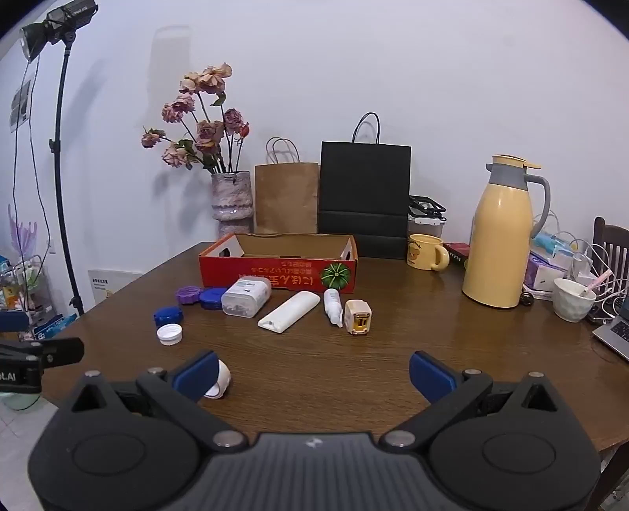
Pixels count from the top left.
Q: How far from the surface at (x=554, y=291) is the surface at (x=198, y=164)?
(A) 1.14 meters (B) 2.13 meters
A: A
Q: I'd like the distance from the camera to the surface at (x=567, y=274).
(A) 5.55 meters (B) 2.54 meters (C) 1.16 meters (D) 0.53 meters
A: D
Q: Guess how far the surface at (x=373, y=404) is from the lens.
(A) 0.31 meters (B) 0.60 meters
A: A
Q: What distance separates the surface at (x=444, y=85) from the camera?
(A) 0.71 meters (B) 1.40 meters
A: A
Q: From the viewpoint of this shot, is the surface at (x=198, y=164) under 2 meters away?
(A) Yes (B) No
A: A
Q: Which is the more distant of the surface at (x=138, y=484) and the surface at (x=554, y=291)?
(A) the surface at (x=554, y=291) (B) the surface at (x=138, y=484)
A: A
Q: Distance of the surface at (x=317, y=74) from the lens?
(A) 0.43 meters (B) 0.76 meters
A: B
